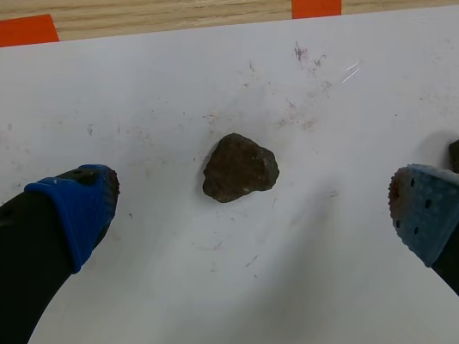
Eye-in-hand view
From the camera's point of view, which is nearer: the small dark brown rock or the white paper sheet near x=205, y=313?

the small dark brown rock

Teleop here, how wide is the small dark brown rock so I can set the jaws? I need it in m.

Around 0.026m, I'd say.

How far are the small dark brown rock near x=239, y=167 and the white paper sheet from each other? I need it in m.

Roughly 0.078m.

